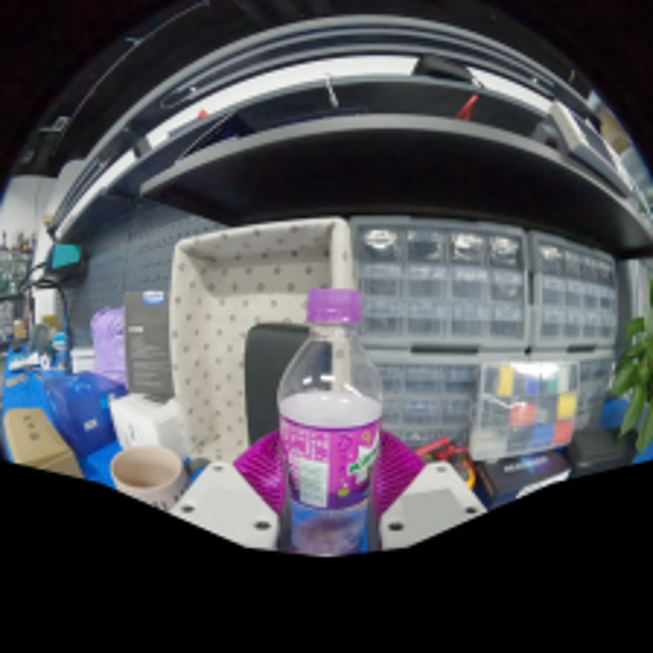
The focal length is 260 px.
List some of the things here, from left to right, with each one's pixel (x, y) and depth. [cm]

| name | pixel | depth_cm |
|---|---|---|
| white box | [138, 421] | 28.4 |
| dark gray box | [147, 313] | 36.8 |
| beige cup | [155, 476] | 21.7 |
| polka dot fabric bin | [225, 284] | 37.5 |
| clear plastic organizer box | [421, 281] | 32.4 |
| clear plastic organizer box | [427, 397] | 33.2 |

